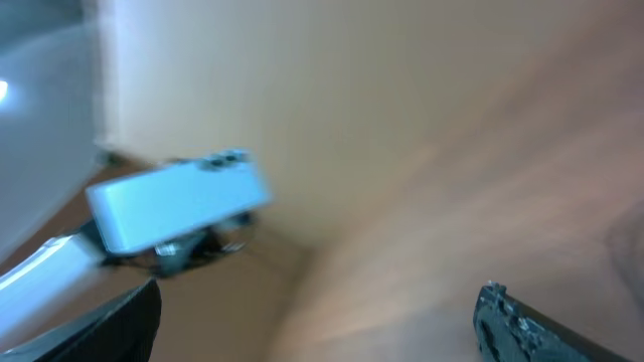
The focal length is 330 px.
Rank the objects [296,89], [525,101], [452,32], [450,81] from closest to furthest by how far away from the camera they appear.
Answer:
[525,101], [452,32], [450,81], [296,89]

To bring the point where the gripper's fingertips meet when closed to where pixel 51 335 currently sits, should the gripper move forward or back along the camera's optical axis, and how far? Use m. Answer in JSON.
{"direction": "back", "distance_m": 0.033}

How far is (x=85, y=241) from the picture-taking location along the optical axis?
0.385 meters

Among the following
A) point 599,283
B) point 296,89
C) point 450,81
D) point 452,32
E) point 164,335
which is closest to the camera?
point 599,283

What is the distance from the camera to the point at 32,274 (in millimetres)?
356

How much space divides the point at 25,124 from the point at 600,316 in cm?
214.3

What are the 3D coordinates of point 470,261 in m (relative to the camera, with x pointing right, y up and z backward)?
(0.182, -0.099, -0.391)

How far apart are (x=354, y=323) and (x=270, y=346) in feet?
1.687

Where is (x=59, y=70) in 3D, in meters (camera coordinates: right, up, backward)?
(-1.398, 0.589, -1.744)

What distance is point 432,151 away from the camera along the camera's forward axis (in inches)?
27.26

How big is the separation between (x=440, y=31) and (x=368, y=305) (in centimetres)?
47.7

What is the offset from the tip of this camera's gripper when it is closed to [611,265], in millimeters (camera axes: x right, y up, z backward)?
(223, -31, -151)

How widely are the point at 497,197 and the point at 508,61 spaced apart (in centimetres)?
26.2

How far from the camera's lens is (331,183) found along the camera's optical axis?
2.970 ft

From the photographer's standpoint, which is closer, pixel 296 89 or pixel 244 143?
pixel 296 89

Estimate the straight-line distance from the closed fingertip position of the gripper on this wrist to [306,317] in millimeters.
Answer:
799

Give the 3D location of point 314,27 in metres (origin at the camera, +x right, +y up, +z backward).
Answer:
(-0.008, 0.283, -0.604)

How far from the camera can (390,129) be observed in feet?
2.325

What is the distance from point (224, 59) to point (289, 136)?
0.231m

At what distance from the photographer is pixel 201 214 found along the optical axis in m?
0.314

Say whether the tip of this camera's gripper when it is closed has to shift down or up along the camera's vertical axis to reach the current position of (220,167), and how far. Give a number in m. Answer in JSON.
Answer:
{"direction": "up", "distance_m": 0.048}

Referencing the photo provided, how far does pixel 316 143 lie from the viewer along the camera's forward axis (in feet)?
2.666

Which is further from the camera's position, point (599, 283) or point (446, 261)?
point (446, 261)

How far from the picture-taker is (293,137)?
2.706ft

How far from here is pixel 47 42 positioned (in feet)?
5.877

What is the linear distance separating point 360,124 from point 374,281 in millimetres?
336

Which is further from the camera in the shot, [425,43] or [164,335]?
[164,335]
